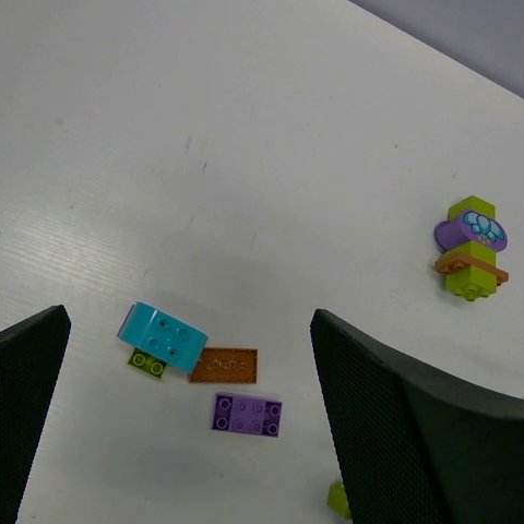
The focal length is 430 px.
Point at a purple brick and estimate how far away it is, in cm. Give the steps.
Pixel: (239, 414)
Edge pixels: (216, 411), (280, 418)
Size in the image = √((280 - 216)² + (418 - 411)²) = 64 px
Real size ≈ 6.0 cm
Depth = focal length × real size / size in the image = 430 × 6.0 / 64 = 40.3 cm
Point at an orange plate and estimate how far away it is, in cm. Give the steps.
Pixel: (222, 365)
Edge pixels: (223, 348), (223, 382)
Size in the image = 382 - 348 = 34 px
Real size ≈ 3.1 cm
Depth = focal length × real size / size in the image = 430 × 3.1 / 34 = 39.2 cm
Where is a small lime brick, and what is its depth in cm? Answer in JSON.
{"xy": [333, 497], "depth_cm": 39.8}
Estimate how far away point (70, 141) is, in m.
0.393
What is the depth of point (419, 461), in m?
0.075
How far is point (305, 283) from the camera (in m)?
0.427
